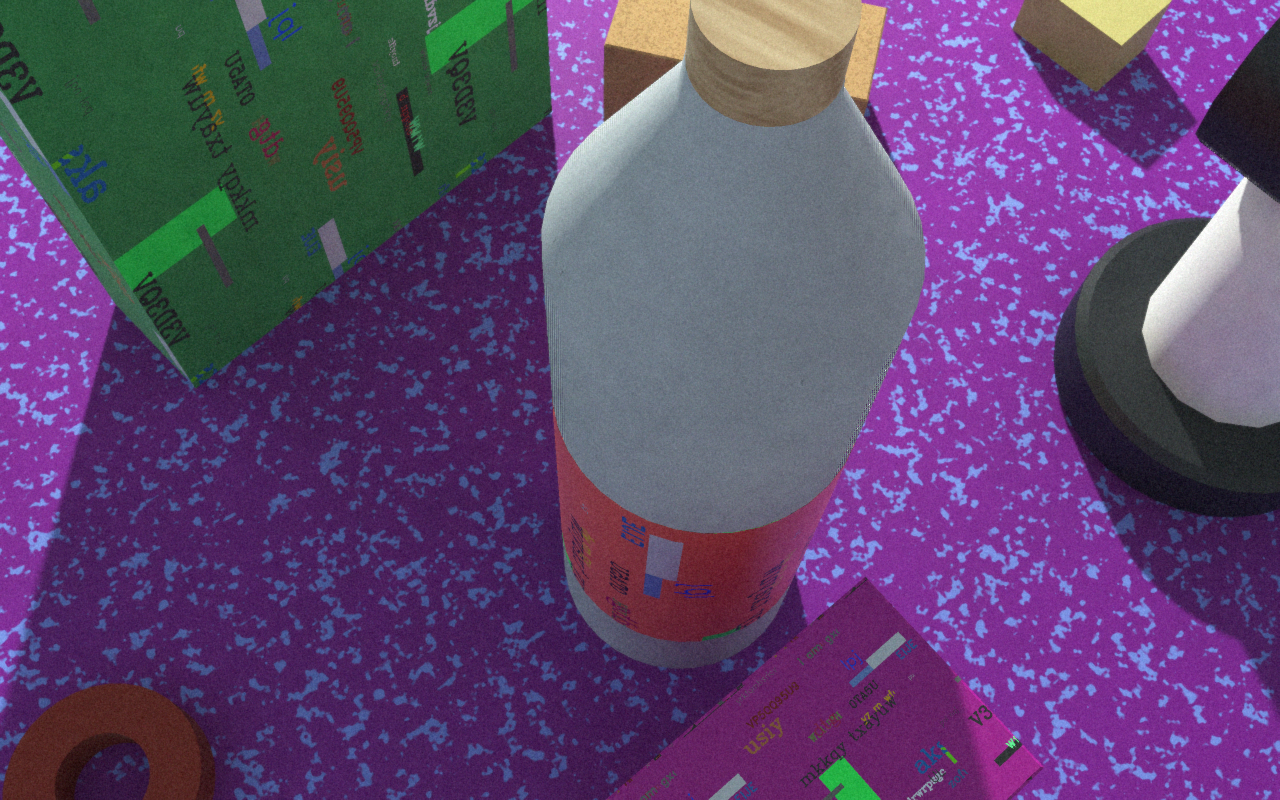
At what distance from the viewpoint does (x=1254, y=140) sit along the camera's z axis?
387 millimetres

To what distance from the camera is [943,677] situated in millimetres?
327

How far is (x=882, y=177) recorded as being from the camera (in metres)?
0.273

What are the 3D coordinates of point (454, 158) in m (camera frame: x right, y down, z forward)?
(-0.079, -0.103, 0.562)

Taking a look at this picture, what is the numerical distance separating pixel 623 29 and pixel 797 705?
0.327 meters

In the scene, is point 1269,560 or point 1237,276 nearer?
point 1237,276

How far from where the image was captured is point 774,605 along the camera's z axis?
46.5 centimetres

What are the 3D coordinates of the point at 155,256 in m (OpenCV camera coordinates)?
(-0.169, -0.050, 0.458)

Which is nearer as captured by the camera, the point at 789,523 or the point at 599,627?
the point at 789,523

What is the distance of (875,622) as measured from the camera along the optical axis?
332mm

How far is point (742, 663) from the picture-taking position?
495 mm

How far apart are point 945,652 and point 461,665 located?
18.3cm

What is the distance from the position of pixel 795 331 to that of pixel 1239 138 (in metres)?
0.201

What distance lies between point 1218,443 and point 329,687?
1.139 feet

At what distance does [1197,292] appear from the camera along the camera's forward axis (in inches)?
18.62

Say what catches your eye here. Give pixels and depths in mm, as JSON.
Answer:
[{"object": "bottle", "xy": [720, 325], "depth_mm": 269}]

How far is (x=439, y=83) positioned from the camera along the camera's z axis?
51.5 centimetres
